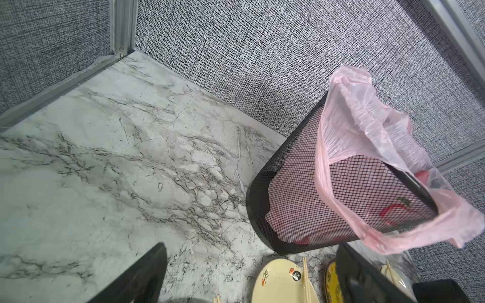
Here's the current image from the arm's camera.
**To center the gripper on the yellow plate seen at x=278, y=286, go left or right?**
Right.

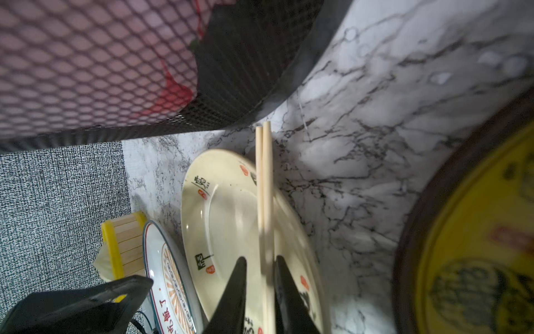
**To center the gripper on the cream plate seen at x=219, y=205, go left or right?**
Left.

